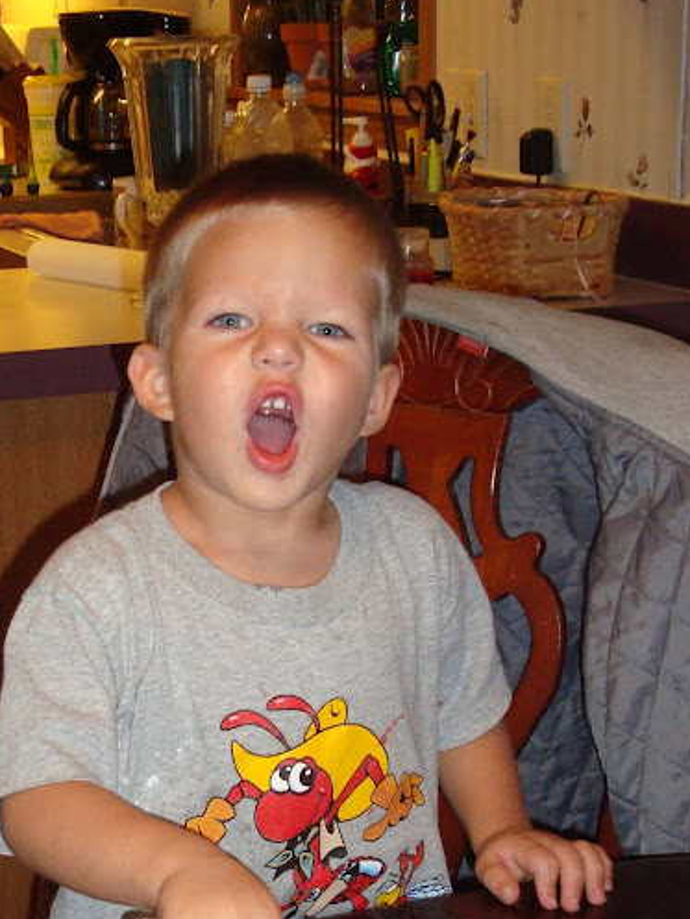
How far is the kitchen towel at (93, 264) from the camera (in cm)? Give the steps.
Endpoints: (26, 253), (144, 273)
True span ~ 17.9 cm
Span in the image = sqrt((144 - 26)**2 + (273 - 253)**2) = 120 px
Focal length ~ 1690 px
Distance from the camera = focal length * true span / span in the image = 1690 * 17.9 / 120 = 252.1 cm
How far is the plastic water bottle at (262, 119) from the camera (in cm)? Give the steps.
Endpoints: (255, 74), (255, 156)
True span ~ 13.0 cm
Span in the image = 156 - 74 = 82 px
Distance from the camera = focal length * true span / span in the image = 1690 * 13.0 / 82 = 267.9 cm
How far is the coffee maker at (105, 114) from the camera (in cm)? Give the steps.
Endpoints: (108, 10), (108, 187)
True span ~ 37.0 cm
Span in the image = 187 - 10 = 177 px
Distance from the camera = focal length * true span / span in the image = 1690 * 37.0 / 177 = 353.3 cm
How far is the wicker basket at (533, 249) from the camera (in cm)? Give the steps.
Endpoints: (438, 204), (626, 213)
True span ~ 22.8 cm
Span in the image = sqrt((626 - 438)**2 + (213 - 204)**2) = 188 px
Distance from the camera = focal length * true span / span in the image = 1690 * 22.8 / 188 = 205.0 cm
